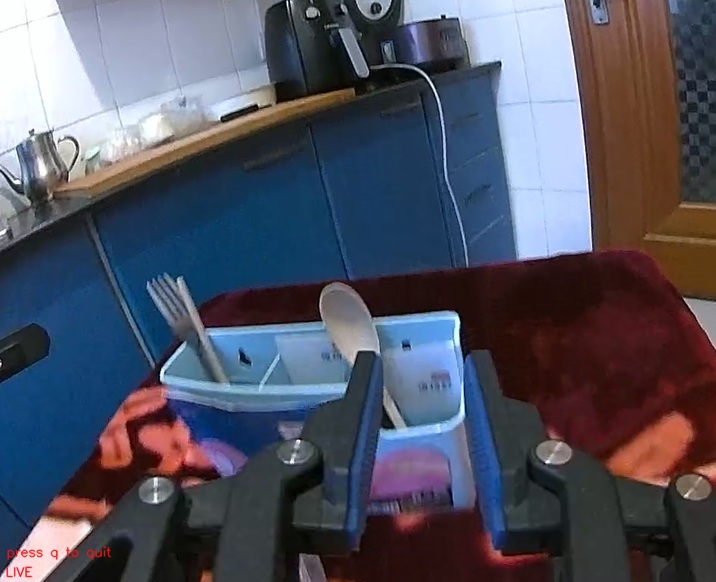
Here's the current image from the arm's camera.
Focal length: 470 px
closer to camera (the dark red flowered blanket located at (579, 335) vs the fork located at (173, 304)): The fork
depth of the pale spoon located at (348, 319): 28 cm
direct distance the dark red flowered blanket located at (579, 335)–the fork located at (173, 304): 34 cm
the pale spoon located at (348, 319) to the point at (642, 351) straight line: 25 cm
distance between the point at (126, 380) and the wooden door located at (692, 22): 151 cm
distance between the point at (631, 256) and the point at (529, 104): 103 cm
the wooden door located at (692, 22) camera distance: 83 cm
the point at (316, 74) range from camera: 109 cm
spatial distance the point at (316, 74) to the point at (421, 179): 39 cm
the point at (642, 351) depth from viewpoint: 33 cm
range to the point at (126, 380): 71 cm
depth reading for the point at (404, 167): 111 cm
